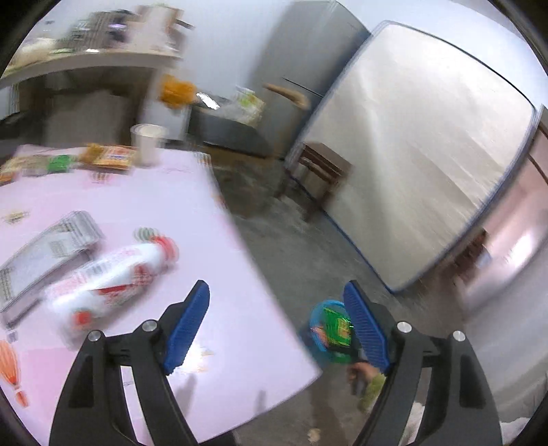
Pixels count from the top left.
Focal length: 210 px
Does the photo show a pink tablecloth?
Yes
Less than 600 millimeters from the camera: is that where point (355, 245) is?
No
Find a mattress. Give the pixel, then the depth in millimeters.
(428, 155), 1017 millimeters
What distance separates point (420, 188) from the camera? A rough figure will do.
About 1090 millimeters
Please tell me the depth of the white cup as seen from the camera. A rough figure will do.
About 381 millimeters
